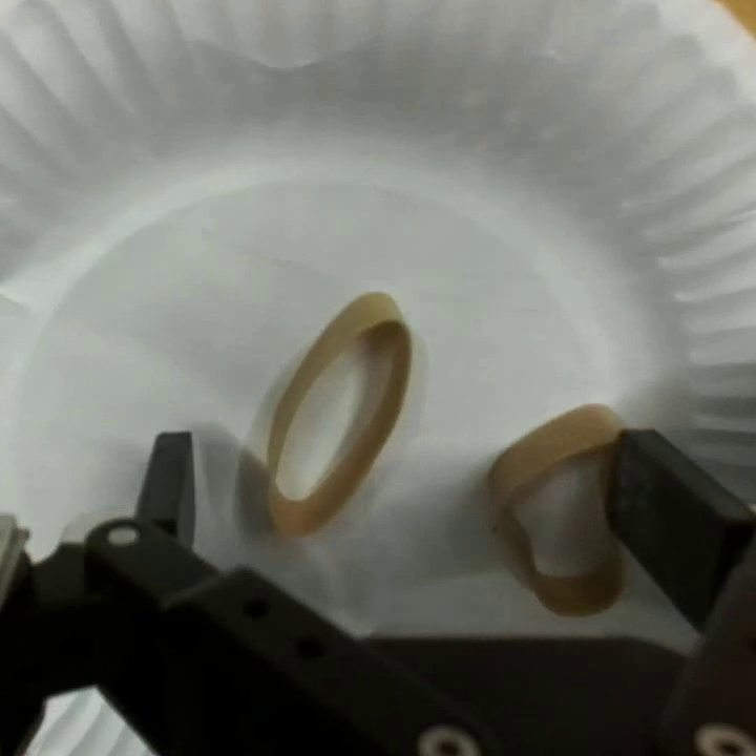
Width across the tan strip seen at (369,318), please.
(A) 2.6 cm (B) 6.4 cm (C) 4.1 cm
A
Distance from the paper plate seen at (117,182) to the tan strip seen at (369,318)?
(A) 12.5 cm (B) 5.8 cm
B
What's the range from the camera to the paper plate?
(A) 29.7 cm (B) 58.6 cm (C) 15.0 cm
C
